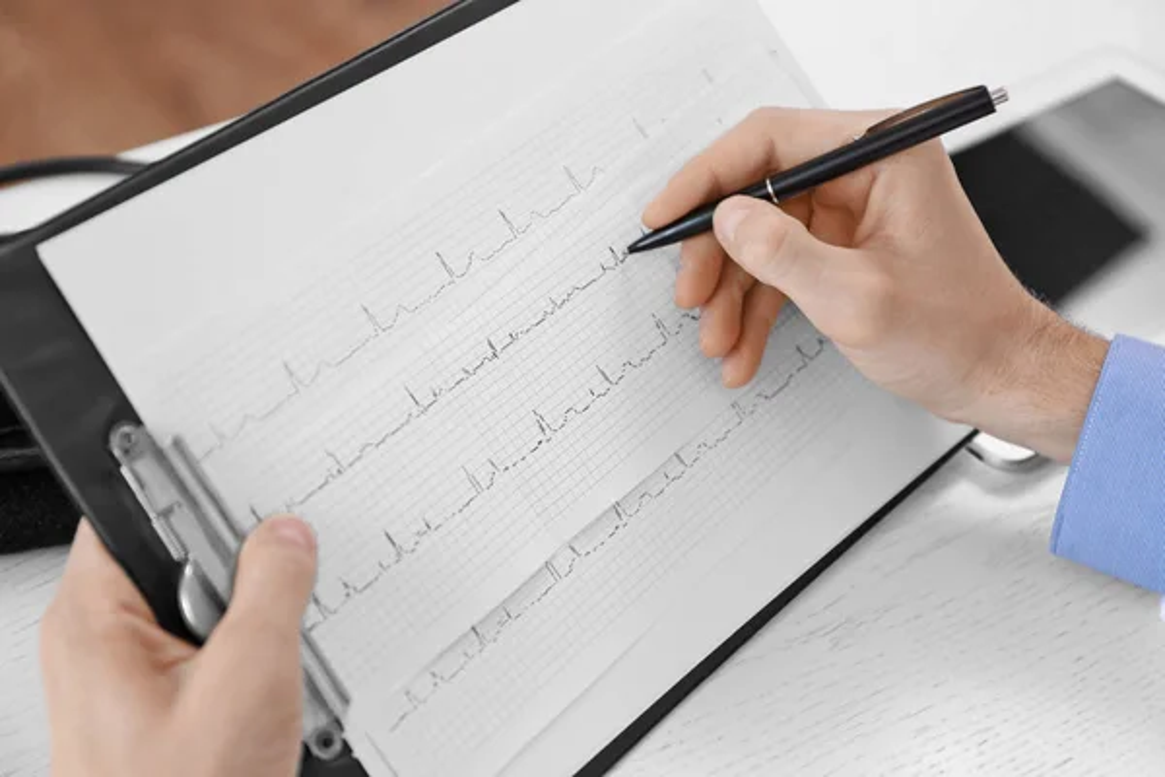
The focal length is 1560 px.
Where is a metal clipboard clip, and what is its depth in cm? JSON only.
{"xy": [214, 564], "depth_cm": 46.8}
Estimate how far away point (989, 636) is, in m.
0.540
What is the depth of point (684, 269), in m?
0.552
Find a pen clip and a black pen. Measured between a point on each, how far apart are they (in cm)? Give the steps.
Pen clip: at (929, 107), depth ≈ 53.2 cm
Black pen: at (845, 160), depth ≈ 53.7 cm
Difference across the image ≈ 3.3 cm
Depth difference = 53.7 − 53.2 = 0.5 cm
Distance = √(difference across the image² + depth difference²) = √(3.3² + 0.5²) = 3.3 cm
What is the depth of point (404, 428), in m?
0.499
